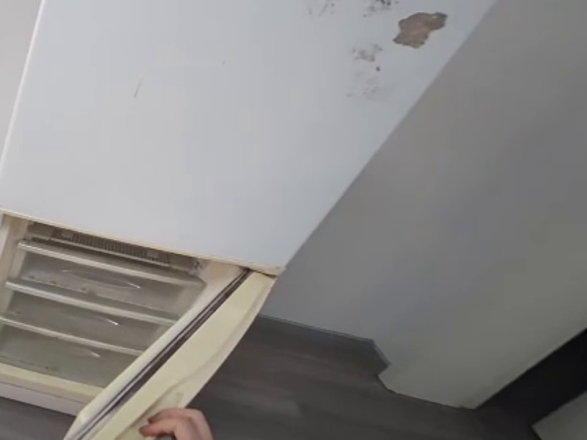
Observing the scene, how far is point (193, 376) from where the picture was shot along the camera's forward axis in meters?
0.54

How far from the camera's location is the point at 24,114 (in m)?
0.52

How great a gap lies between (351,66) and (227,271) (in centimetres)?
54.8

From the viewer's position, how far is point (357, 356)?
2.02 meters

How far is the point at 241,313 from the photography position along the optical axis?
2.278 feet

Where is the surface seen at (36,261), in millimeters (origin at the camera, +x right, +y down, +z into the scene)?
(-476, 139, 809)

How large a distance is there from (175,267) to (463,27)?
66.9 cm

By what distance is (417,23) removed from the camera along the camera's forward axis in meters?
0.61

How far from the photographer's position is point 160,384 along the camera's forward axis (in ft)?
1.63

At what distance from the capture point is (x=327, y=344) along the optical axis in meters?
1.96

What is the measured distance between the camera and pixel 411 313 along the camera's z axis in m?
1.98

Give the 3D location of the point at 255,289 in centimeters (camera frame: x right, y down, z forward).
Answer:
(-5.5, 14.7, 77.9)

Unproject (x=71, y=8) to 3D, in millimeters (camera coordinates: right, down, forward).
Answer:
(-229, -347, 446)

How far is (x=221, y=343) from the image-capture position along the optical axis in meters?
0.61
